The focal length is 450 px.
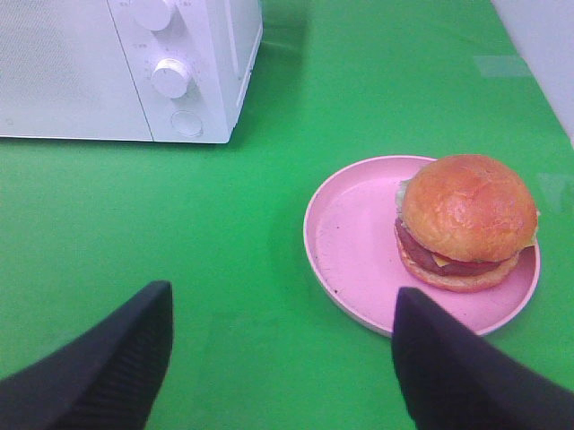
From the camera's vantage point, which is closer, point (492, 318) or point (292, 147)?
point (492, 318)

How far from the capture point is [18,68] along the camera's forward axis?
476 mm

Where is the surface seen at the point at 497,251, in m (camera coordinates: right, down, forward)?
(0.153, 0.038, 0.329)

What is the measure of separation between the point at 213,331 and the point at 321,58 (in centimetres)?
44.4

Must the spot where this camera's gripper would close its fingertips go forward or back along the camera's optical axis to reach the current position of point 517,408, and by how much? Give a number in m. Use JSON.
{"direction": "back", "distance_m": 0.047}

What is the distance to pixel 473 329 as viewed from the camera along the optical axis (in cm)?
36.5

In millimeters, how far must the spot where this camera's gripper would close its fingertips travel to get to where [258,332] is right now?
274

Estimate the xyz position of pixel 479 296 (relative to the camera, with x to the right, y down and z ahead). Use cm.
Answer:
(16.6, 8.4, 39.0)

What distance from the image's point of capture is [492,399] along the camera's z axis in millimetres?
80

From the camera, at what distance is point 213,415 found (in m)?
0.339

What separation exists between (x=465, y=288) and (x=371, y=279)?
0.258 feet

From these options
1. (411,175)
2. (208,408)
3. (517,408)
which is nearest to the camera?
(517,408)

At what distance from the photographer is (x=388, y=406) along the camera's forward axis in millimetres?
337

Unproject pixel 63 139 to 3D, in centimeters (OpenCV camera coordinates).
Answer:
(-28.0, -7.4, 56.5)

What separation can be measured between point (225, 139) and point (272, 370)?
26.9 centimetres

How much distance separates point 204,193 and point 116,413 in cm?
42.6

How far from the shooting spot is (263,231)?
1.488 feet

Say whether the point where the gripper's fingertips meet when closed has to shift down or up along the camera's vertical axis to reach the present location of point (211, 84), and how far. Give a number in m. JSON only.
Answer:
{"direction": "up", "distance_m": 0.150}

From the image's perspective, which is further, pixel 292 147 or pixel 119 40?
pixel 292 147

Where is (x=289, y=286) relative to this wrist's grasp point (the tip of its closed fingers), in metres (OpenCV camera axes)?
(0.002, 0.049, 0.289)

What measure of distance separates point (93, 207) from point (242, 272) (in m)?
0.189

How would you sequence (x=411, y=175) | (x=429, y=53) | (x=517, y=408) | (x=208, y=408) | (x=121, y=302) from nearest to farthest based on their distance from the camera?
(x=517, y=408)
(x=208, y=408)
(x=121, y=302)
(x=411, y=175)
(x=429, y=53)

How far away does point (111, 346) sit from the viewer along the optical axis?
0.260 feet

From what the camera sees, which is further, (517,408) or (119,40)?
(119,40)

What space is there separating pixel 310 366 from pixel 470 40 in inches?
21.78

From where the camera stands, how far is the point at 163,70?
0.443m

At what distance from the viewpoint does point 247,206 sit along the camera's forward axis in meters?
0.477
